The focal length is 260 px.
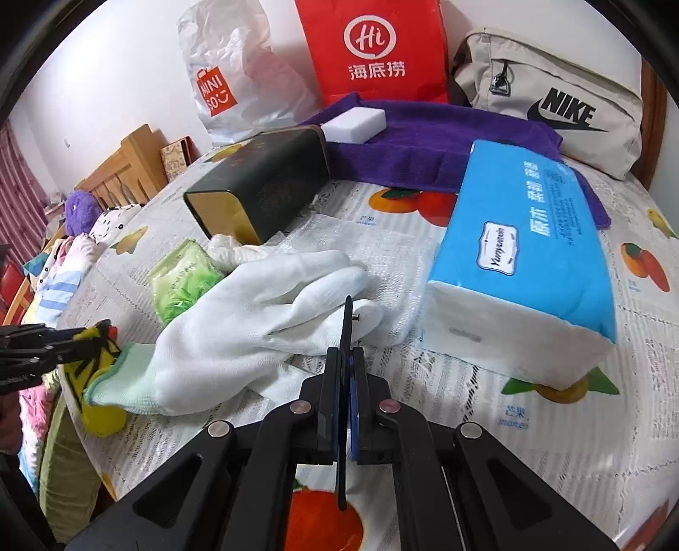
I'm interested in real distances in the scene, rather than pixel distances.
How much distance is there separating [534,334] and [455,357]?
0.047 meters

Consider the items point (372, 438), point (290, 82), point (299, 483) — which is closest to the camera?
point (372, 438)

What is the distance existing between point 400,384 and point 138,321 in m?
0.222

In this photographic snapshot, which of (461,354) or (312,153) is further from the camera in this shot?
(312,153)

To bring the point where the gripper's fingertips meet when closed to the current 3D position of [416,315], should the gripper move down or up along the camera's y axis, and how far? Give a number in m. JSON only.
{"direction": "up", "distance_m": 0.021}

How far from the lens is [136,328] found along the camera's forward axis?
176mm

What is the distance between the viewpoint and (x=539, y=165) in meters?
0.121

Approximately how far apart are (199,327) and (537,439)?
0.591 ft

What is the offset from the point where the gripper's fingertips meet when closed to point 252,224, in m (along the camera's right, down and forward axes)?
(-0.067, -0.082, 0.046)

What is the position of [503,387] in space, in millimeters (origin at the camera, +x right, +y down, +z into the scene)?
(80, 50, 107)

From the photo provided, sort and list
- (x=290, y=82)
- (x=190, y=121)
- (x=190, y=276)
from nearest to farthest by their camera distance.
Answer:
1. (x=190, y=276)
2. (x=290, y=82)
3. (x=190, y=121)

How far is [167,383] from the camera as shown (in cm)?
10.4

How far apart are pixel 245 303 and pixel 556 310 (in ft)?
0.437

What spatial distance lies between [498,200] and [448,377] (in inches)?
3.59

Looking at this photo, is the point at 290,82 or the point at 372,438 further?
the point at 290,82

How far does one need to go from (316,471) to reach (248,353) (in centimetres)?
6.6

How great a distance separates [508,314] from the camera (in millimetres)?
81

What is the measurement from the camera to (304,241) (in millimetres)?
189

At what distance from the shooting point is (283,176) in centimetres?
18.7

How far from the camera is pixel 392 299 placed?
6.03 inches

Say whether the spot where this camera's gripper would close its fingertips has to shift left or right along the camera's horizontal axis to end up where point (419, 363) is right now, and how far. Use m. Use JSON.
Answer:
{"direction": "right", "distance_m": 0.037}

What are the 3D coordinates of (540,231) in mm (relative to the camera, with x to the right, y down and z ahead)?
(85, -25, 89)

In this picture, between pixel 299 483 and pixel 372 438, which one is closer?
pixel 372 438

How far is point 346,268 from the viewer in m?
0.135

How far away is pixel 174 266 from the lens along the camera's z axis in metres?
0.173

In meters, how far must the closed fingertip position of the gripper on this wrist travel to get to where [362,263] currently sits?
0.071

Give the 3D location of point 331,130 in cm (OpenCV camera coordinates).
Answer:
(-1.7, -19.6, 28.1)
